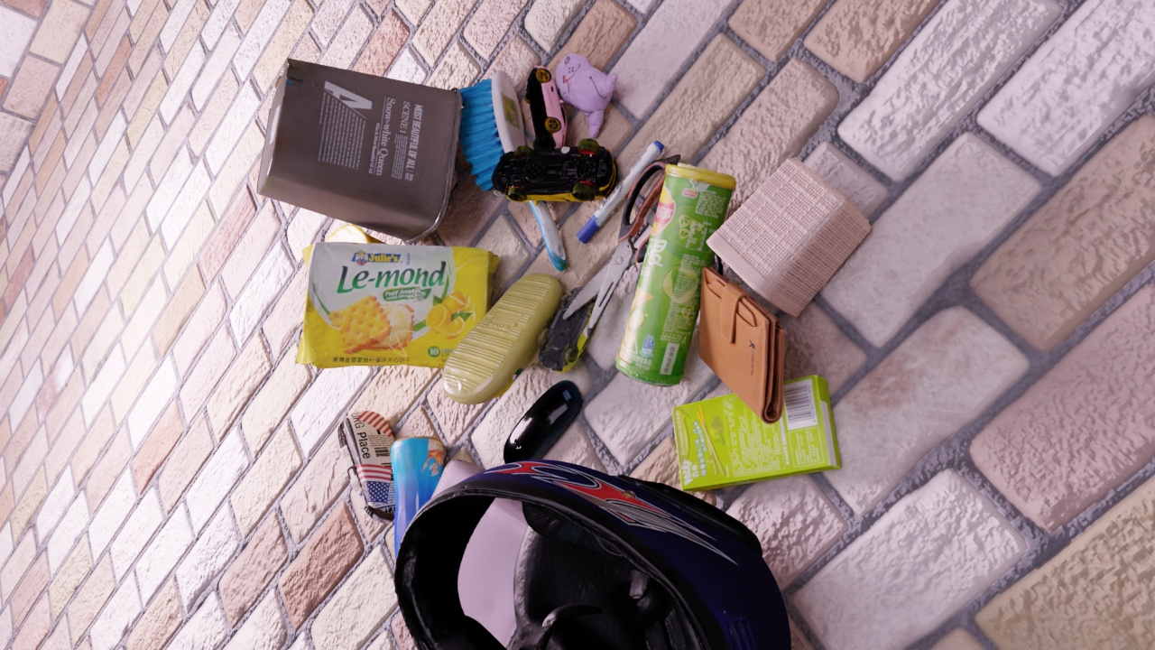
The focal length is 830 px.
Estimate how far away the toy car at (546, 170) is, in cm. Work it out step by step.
Edges: (491, 181), (617, 166)
Physical span parallel to the image plane ~ 15.1 cm
Apparent span = sqrt((617 - 491)**2 + (181 - 166)**2) = 127 px
Depth = focal length * physical span / apparent span = 830 * 15.1 / 127 = 98.7 cm
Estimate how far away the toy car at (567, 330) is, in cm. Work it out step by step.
Edges: (593, 298), (556, 371)
Physical span parallel to the image plane ~ 9.4 cm
Apparent span = sqrt((593 - 556)**2 + (371 - 298)**2) = 82 px
Depth = focal length * physical span / apparent span = 830 * 9.4 / 82 = 95.1 cm
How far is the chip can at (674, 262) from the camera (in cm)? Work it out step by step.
Edges: (702, 167), (647, 383)
Physical span parallel to the image plane ~ 22.3 cm
Apparent span = sqrt((702 - 647)**2 + (383 - 167)**2) = 223 px
Depth = focal length * physical span / apparent span = 830 * 22.3 / 223 = 83.0 cm
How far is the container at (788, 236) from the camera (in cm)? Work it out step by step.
Edges: (836, 190), (749, 287)
Physical span parallel to the image plane ~ 12.1 cm
Apparent span = sqrt((836 - 749)**2 + (287 - 190)**2) = 130 px
Depth = focal length * physical span / apparent span = 830 * 12.1 / 130 = 77.3 cm
